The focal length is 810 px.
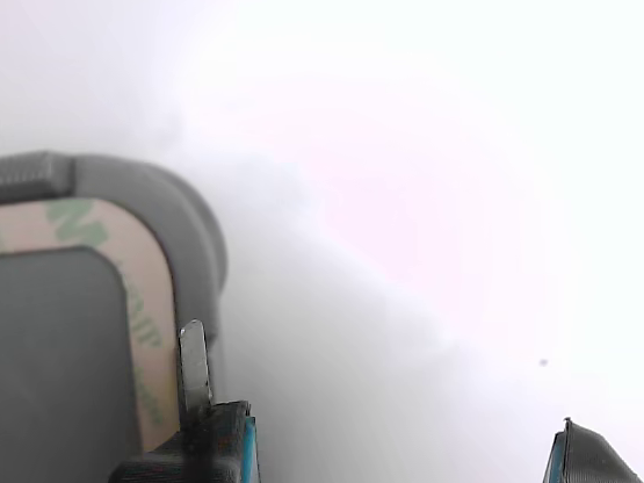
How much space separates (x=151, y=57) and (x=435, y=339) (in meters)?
0.120

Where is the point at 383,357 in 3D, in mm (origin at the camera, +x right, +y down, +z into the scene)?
(18, 35, 239)

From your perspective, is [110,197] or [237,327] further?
[237,327]

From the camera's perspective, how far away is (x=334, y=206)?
0.234 metres

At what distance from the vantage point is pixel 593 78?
23.6cm

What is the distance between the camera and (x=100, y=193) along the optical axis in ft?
0.583

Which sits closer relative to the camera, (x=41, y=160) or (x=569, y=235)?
(x=41, y=160)

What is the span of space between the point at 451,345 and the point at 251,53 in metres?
0.106

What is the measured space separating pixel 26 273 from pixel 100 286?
0.062 ft

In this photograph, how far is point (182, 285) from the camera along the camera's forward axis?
0.593ft

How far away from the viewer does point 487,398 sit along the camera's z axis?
0.242 meters

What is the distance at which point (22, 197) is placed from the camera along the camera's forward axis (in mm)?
169

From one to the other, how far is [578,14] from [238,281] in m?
0.136

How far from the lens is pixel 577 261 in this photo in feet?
0.789

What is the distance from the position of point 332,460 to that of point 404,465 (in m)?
0.023

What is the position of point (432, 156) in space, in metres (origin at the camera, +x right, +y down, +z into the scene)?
(0.033, -0.025, 0.235)

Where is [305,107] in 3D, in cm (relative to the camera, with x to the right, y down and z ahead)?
(-0.5, -3.9, 23.1)

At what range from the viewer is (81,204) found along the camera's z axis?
0.176m

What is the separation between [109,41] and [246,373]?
0.357ft

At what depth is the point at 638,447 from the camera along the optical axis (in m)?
0.246
